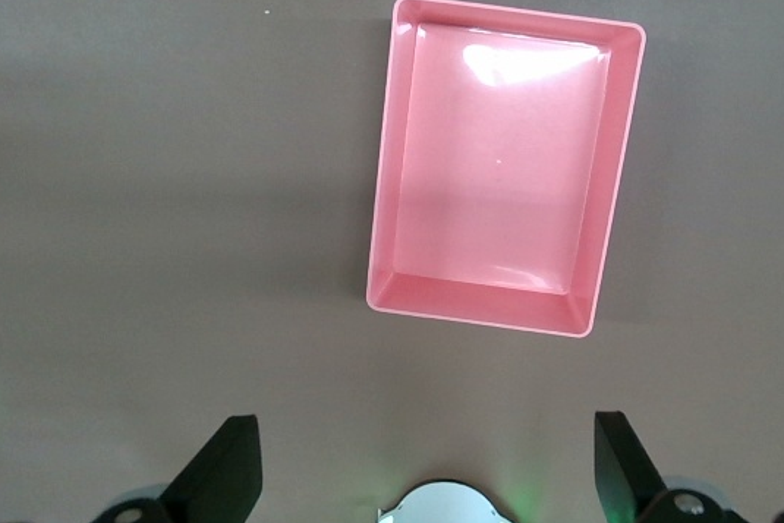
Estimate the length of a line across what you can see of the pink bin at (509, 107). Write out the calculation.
True span ≈ 32.4 cm
Edges: (480, 322), (521, 10)
Apparent span = √((521 - 480)² + (322 - 10)²) = 315 px
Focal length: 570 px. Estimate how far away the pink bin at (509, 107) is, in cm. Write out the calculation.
Distance = focal length × true span / apparent span = 570 × 32.4 / 315 = 58.6 cm
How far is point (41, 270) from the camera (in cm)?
72.0
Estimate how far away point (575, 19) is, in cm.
53.8
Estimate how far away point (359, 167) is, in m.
0.672
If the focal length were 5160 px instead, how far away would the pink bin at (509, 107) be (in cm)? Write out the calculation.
Distance = focal length × true span / apparent span = 5160 × 32.4 / 315 = 530.7 cm
